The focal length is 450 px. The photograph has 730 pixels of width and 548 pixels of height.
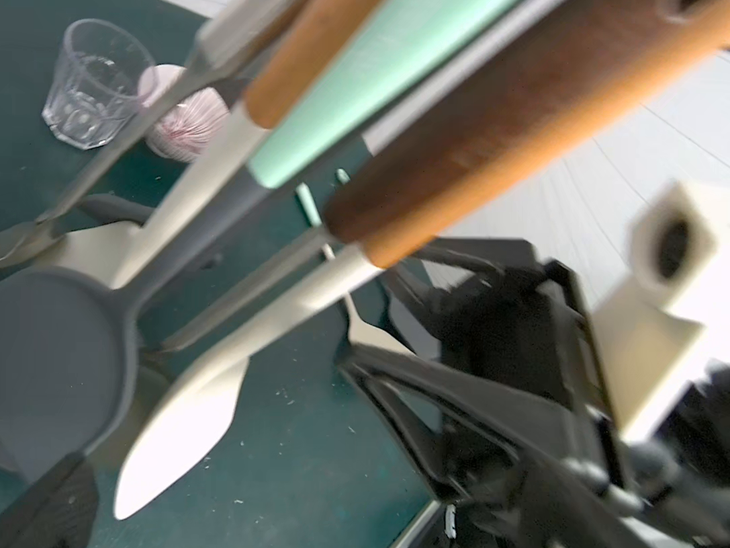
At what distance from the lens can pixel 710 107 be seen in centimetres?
66.5

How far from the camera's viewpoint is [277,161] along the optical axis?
127 millimetres

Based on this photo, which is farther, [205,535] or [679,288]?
[205,535]

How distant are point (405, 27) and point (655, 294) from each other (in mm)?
102

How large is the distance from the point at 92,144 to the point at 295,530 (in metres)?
0.395

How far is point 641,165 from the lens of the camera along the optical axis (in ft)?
2.354

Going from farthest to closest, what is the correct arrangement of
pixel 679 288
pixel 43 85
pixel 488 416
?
pixel 43 85, pixel 488 416, pixel 679 288

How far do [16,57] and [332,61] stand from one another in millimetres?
443

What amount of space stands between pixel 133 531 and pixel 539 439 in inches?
12.15

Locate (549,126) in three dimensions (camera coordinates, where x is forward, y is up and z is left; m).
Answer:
(0.105, 0.032, -0.040)

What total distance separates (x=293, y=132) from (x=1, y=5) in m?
0.483

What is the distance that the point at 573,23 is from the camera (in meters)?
0.096

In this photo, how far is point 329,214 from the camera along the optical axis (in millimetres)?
140

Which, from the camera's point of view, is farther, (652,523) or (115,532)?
(115,532)

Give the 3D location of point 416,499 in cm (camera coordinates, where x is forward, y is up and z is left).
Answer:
(58.3, -24.9, -5.4)

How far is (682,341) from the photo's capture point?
0.150 m

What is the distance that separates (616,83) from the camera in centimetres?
9.9

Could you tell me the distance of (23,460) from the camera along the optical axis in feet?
0.683

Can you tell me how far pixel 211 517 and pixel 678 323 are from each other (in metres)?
0.360

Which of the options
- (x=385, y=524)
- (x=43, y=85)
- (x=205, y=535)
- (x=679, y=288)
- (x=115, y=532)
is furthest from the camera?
(x=385, y=524)

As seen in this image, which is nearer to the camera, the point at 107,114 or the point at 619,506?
the point at 619,506

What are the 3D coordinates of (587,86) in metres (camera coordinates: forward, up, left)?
(0.099, 0.038, -0.046)

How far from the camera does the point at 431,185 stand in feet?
0.390
